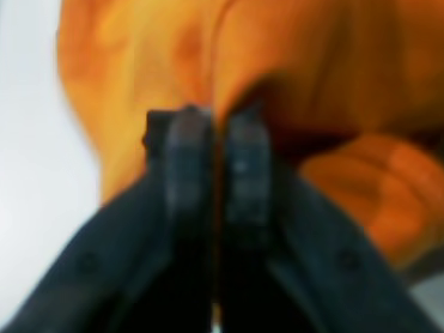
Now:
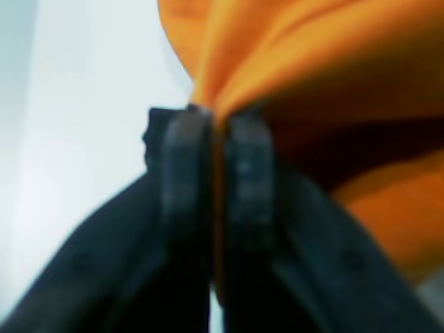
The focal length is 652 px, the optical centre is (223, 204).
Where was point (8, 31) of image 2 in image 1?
out of view
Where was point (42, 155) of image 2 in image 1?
out of view
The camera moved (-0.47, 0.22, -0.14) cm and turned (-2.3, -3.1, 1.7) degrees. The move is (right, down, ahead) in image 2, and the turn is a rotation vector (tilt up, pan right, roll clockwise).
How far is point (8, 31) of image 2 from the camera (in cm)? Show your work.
Match in image 1: out of view, so can't triangulate
Depth ~ 30.9 cm
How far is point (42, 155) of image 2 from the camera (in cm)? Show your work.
Match in image 1: out of view, so can't triangulate
Depth ~ 29.5 cm
